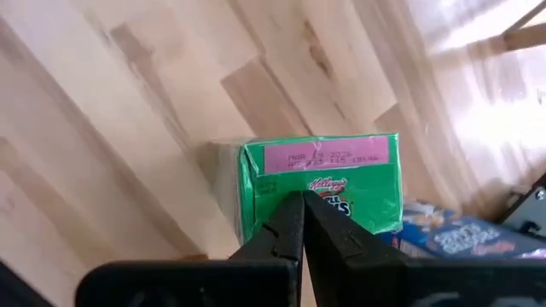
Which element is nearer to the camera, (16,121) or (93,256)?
(16,121)

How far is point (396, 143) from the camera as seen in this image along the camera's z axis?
119 mm

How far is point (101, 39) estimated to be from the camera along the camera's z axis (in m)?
0.180

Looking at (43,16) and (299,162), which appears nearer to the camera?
(299,162)

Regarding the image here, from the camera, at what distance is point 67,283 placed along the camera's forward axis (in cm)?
19.2

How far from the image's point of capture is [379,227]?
0.118m

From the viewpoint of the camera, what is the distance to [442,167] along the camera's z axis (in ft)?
0.958

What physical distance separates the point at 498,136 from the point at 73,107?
40.9cm

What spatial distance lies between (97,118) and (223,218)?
115mm

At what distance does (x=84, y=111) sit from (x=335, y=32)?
198 millimetres

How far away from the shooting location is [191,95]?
202 millimetres

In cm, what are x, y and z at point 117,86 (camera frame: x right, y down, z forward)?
(-10.9, -4.5, 18.6)

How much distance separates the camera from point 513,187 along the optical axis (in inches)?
13.10

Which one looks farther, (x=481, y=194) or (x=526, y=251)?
(x=481, y=194)

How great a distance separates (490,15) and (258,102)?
0.883 ft

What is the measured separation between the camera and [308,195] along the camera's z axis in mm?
99

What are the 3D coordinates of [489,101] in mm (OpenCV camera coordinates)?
(232, -57, 302)

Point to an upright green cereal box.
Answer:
(320, 192)
